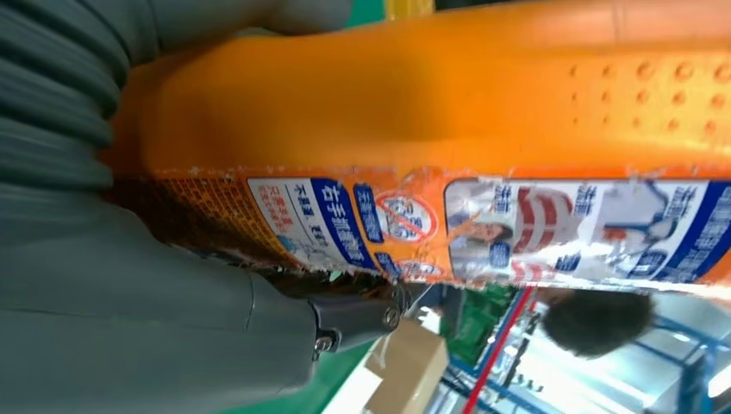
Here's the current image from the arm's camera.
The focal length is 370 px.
Operator: I'm wondering how far pixel <386, 343> is from pixel <405, 333>. (in inches) Answer in a sentence.
Robot: Pixel <386, 343> lies at a distance from pixel <405, 333> of about 1.7 inches.
Operator: If I'm looking through this camera, how far away is pixel <353, 364> in inches? Answer in a sentence.
Robot: From where the picture was taken, pixel <353, 364> is about 26.9 inches away.
Operator: Give me the range from the camera to pixel <405, 333>. (in inches) Answer in a sentence.
Robot: The camera is separated from pixel <405, 333> by 29.7 inches.
